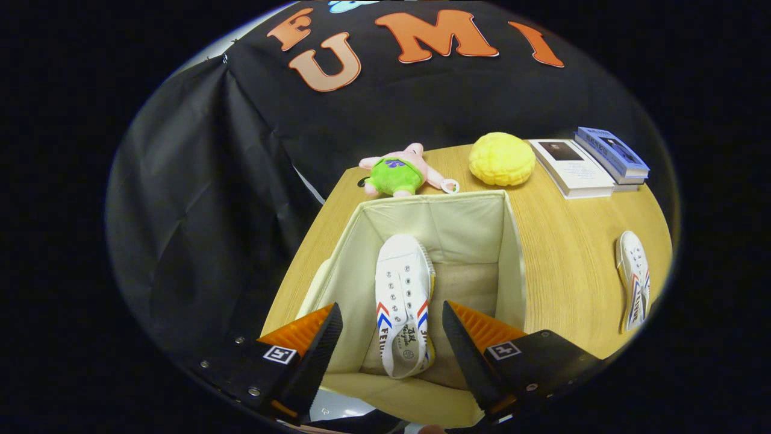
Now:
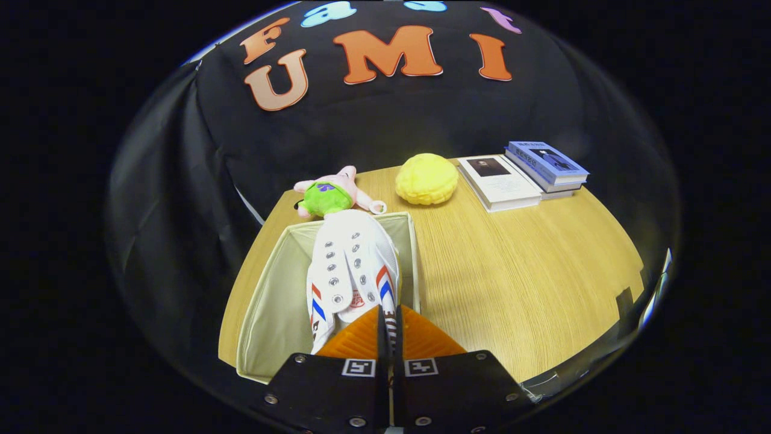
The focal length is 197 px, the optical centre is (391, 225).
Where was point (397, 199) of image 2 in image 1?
[471, 179]
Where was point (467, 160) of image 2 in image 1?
[539, 142]
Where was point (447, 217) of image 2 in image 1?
[524, 201]
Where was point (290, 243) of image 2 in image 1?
[363, 221]
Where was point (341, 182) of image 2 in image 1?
[411, 158]
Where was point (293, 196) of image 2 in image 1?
[356, 173]
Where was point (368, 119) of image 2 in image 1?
[431, 96]
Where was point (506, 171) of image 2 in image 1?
[579, 157]
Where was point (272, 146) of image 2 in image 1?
[330, 125]
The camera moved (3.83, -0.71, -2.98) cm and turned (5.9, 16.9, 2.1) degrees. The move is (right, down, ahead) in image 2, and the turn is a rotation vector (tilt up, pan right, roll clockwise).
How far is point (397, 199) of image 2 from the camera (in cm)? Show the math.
Same point in image 1: (471, 179)
Lens distortion: too large to triangulate
Estimated depth ≈ 55.8 cm
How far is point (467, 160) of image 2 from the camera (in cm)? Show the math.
Same point in image 1: (539, 142)
Lens distortion: too large to triangulate
Estimated depth ≈ 60.6 cm
